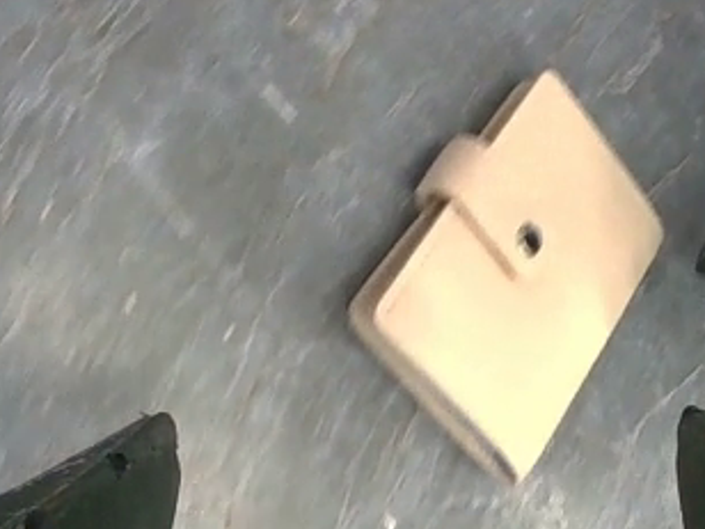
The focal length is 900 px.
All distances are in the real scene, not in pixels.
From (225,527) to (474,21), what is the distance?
0.548ft

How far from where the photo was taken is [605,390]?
0.305m

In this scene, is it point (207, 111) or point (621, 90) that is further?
point (621, 90)

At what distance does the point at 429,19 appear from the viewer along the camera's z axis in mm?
270

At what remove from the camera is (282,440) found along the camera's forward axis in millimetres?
234

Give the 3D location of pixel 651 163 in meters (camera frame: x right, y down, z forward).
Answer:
(0.110, -0.037, 0.326)

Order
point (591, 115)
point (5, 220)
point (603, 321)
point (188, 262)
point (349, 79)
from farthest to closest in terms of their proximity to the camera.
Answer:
1. point (591, 115)
2. point (603, 321)
3. point (349, 79)
4. point (188, 262)
5. point (5, 220)

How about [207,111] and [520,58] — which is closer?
[207,111]

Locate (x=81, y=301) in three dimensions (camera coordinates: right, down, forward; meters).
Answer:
(-0.061, 0.009, 0.209)

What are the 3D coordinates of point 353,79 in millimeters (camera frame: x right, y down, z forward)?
(1, -51, 254)

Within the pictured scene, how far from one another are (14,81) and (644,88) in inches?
8.62

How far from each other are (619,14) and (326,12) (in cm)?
12.5

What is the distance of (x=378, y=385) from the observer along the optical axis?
252 mm

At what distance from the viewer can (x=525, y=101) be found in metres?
0.270

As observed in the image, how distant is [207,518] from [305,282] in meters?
0.065

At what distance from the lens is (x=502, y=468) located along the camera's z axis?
0.261m

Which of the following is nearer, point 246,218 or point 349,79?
point 246,218

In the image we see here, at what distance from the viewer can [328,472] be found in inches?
9.51

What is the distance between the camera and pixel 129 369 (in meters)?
0.214

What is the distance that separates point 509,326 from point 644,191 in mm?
99

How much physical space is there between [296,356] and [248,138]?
0.057 meters

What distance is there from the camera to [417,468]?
258 millimetres

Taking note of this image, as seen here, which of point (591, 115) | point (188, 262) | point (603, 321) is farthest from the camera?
point (591, 115)
